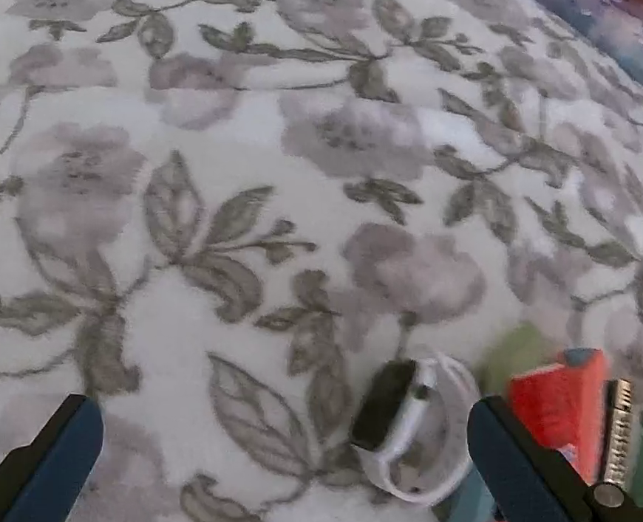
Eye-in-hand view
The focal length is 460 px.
### For the flowered bedspread at x=151, y=178 and the white smartwatch at x=406, y=430, which is farther from the camera?
flowered bedspread

### Compared with the point at x=145, y=285, is the point at x=582, y=179 closer to the camera? (yes/no)
No.

### What's the z-distance of the point at x=31, y=461 from the camera? (in millimeters) Just the number.
71

### distance from the white smartwatch at x=406, y=430 to the flowered bedspread at x=151, y=178? (in millimeters) Just the number.
148

### Would you say the point at x=539, y=142 lies more than 400 mm from where the camera is? (yes/no)
No.

### Which one is closer to the lens, the point at x=439, y=510 or the point at x=337, y=104, in this image?
point at x=439, y=510

